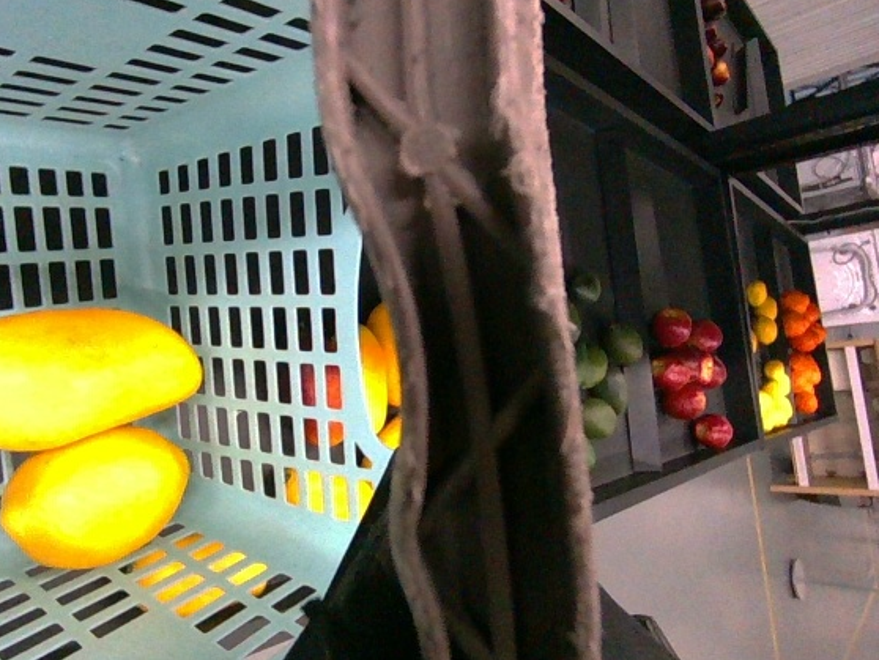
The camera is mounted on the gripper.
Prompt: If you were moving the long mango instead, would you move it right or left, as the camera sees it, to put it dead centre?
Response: Right.

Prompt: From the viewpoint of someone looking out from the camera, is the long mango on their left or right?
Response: Left.

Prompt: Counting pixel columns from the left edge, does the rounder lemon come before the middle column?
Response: Yes.

